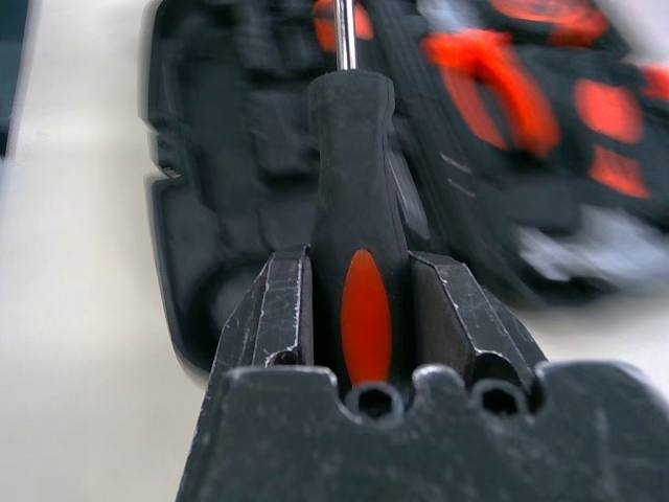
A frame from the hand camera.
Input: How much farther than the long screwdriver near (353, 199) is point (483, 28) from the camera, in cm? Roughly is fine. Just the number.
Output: 14
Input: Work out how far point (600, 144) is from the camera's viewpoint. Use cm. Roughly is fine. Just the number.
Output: 20
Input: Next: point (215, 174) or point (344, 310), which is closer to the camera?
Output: point (344, 310)
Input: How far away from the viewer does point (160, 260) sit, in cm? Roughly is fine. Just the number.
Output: 17
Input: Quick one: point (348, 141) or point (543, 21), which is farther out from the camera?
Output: point (543, 21)
